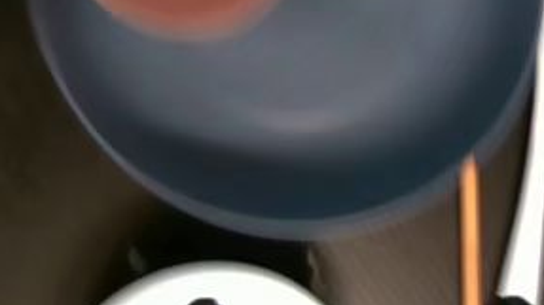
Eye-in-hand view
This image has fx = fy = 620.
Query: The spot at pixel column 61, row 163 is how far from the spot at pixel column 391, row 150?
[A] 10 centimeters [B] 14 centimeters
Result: B
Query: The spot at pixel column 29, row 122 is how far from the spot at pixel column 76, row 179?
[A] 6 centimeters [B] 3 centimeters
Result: B
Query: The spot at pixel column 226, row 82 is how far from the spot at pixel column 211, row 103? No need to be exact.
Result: 1 centimeter
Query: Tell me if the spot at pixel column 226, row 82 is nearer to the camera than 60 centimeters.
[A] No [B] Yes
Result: B
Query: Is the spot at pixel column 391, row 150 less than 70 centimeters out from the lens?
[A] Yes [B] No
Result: A
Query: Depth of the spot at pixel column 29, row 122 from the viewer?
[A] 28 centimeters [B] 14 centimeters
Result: A
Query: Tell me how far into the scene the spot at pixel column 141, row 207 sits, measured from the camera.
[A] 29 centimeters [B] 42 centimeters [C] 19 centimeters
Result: A
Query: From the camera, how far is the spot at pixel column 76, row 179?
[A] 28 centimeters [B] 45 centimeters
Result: A
